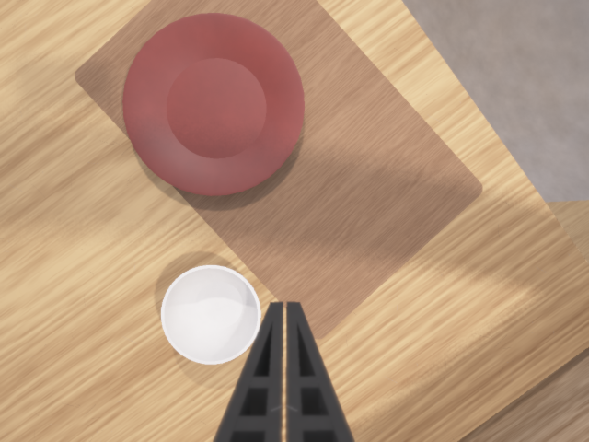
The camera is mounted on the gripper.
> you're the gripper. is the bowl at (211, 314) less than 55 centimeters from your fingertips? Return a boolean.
true
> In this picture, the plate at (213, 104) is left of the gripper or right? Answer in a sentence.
Relative to my fingers, the plate at (213, 104) is on my left.
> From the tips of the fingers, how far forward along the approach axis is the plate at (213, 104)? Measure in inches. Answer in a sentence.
The approach-axis offset between the TCP and the plate at (213, 104) is 13 inches.
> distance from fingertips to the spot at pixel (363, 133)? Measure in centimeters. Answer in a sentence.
The straight-line distance between the gripper tips and the spot at pixel (363, 133) is 33 centimeters.
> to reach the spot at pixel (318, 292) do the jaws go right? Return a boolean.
true
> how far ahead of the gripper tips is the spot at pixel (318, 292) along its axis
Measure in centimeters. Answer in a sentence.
Ignoring sideways offset, the spot at pixel (318, 292) is ahead of the fingertips along the gripper's pointing direction by 25 centimeters.
